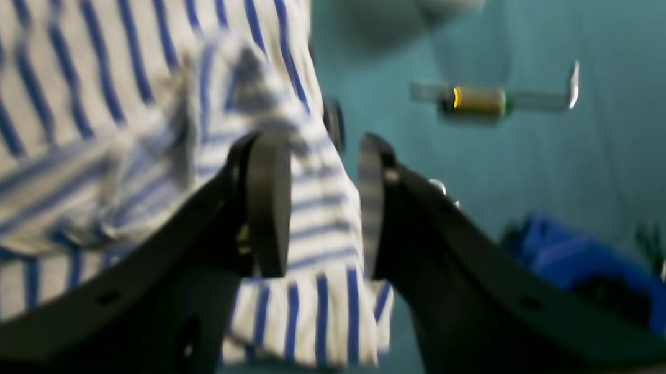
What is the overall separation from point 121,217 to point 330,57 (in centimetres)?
15.8

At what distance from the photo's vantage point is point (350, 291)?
0.21m

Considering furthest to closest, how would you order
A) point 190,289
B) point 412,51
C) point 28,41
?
point 412,51 > point 28,41 > point 190,289

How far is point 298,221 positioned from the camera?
0.21 metres

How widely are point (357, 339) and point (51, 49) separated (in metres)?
0.24

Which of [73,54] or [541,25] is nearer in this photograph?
[73,54]

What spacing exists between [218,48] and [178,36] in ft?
0.08

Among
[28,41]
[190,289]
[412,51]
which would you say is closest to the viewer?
[190,289]

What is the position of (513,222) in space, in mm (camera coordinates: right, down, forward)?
(133, 26, 258)

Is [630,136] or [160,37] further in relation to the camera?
[630,136]

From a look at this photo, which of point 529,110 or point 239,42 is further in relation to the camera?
point 529,110

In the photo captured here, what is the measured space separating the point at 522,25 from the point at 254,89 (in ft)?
0.71

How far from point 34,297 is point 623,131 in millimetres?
429

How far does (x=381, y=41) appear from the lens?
0.23m

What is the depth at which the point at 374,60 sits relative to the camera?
0.23 metres

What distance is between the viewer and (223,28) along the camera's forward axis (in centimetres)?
20.2

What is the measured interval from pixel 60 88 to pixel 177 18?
7.5 centimetres

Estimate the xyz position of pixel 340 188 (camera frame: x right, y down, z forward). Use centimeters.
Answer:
(0.4, 0.1, 21.8)

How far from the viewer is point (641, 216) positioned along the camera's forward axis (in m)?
0.29

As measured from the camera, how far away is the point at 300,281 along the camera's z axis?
208mm

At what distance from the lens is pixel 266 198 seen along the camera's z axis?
0.281ft

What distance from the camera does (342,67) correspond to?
224mm

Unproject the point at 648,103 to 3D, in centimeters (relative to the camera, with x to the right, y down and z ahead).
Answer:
(27.4, -7.3, 29.9)
